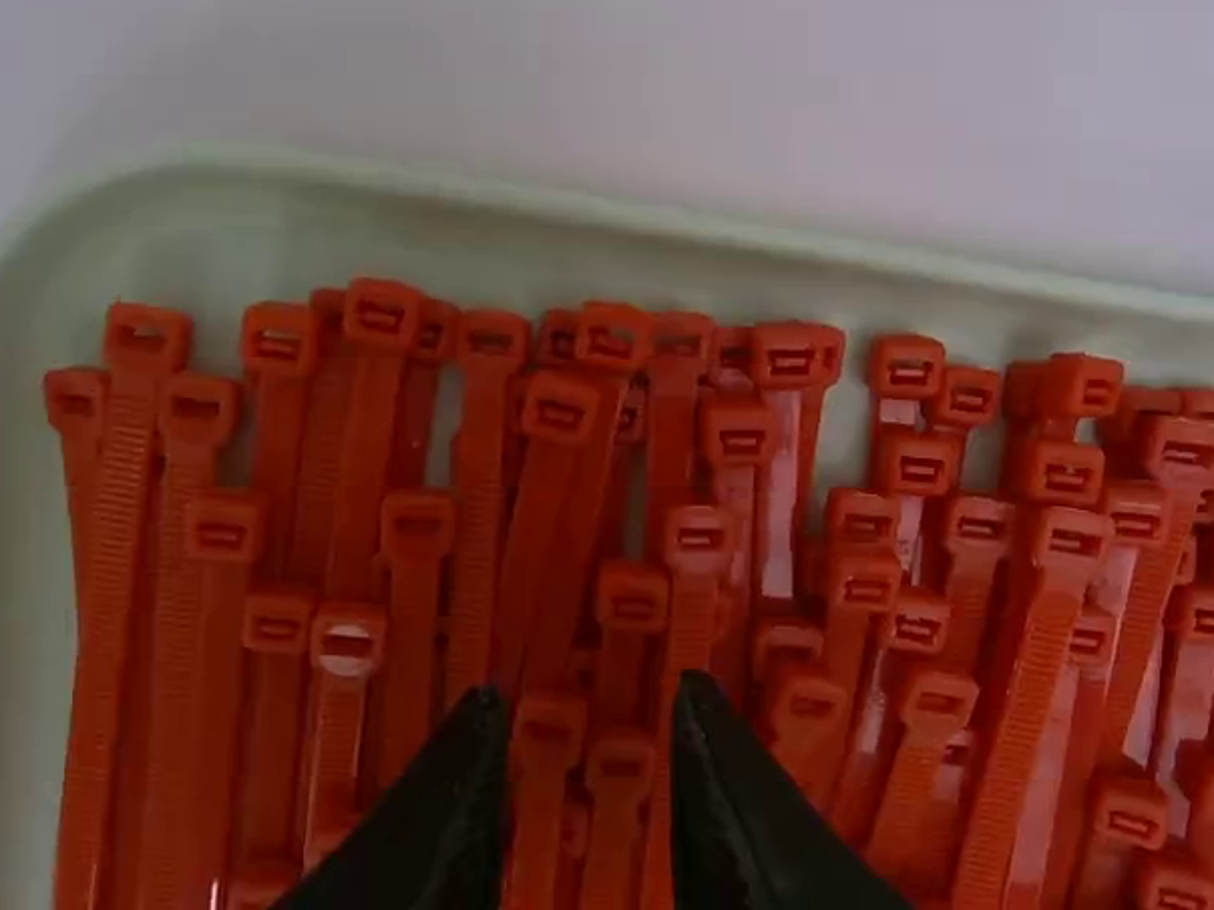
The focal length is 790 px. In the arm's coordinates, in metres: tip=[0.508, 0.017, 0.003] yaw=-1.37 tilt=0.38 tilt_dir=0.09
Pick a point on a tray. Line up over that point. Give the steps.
Tray: at (201, 232)
Going straight down, the gripper lands at: (587, 677)
Error right in the image ≈ -0.051 m
Error up in the image ≈ 0.060 m
Image right, in the arm's axes = (cos(yaw), sin(yaw)) = (cos(-1.37), sin(-1.37)) = (0.199, -0.980)
Image up, in the arm's axes = (-sin(yaw), cos(yaw)) = (0.980, 0.199)
Move = error right * image right + error up * image up = -0.051 * (0.199, -0.980) + 0.060 * (0.980, 0.199) = (0.049, 0.062) m
New position = tip + move = (0.508, 0.017) + (0.049, 0.062) = (0.557, 0.079) m
Length of the move = sqrt(0.049^2 + 0.062^2) = 0.079 m
Lined up to begin with (within 0.02 m)? 0.079 >= 0.02, so no
